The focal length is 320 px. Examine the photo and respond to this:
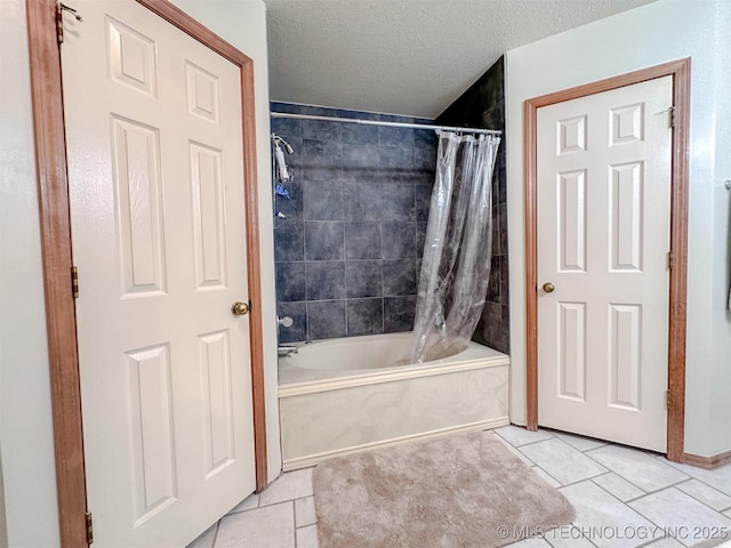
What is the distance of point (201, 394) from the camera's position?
123 cm

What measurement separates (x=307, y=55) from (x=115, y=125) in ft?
4.34

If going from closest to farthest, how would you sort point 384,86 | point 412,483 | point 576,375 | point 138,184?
point 138,184 < point 412,483 < point 576,375 < point 384,86

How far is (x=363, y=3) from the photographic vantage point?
5.08 ft

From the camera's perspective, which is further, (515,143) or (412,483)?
(515,143)

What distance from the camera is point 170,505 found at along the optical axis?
1.14m

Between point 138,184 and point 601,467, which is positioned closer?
point 138,184

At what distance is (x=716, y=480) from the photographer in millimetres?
1479

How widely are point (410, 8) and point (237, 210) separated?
1.31 meters

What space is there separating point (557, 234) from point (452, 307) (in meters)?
0.76

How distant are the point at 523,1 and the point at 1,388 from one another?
7.94 feet

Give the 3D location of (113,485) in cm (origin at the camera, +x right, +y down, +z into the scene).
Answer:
(-78, 65, 99)

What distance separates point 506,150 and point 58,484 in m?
2.40

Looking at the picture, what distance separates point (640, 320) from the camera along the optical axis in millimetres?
1671

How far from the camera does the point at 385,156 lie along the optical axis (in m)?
2.68

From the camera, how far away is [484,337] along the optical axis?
224cm

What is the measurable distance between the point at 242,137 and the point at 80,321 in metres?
0.90

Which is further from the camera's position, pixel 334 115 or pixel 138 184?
pixel 334 115

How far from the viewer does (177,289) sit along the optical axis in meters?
1.14

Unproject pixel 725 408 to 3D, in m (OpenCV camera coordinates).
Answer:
(1.77, 0.66, 1.58)

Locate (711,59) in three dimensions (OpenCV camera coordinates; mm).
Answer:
(1590, -985, 1479)

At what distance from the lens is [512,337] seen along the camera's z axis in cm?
199

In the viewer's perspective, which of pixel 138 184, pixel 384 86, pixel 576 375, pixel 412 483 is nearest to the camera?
pixel 138 184
